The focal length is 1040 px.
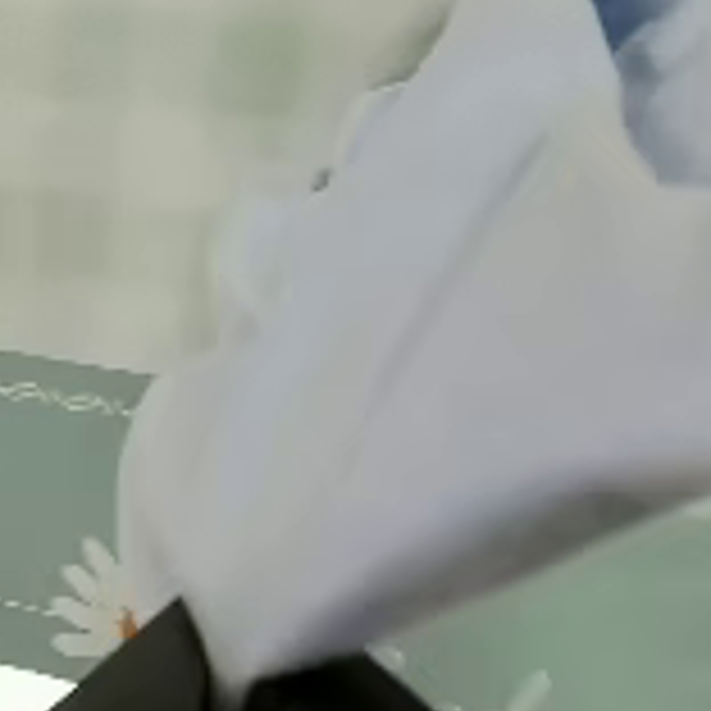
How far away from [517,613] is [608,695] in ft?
0.167

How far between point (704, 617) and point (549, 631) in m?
0.063

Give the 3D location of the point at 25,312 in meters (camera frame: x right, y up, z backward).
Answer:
(-0.164, 0.022, -0.505)

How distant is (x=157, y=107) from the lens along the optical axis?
0.465 m

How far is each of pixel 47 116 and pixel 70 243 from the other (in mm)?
60

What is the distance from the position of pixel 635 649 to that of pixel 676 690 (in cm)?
2.3

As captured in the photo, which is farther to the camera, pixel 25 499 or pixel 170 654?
pixel 25 499

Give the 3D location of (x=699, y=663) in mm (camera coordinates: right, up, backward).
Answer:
(142, -129, -453)

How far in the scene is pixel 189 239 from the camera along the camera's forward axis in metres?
0.473

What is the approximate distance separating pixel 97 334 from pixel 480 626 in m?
0.225

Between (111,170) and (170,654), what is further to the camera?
(111,170)

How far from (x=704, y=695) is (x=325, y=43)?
1.033 feet

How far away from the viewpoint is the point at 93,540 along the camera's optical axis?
0.525 meters

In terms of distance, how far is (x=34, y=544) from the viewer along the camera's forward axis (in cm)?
53.5

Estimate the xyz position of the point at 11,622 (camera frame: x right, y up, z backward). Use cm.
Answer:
(-18.6, -14.5, -54.6)

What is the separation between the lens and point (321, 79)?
44.4cm

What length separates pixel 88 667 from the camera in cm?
53.6

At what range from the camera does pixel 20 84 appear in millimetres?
481

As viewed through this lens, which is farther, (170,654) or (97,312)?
(97,312)

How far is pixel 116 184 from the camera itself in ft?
1.568

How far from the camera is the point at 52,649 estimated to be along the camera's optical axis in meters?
0.541
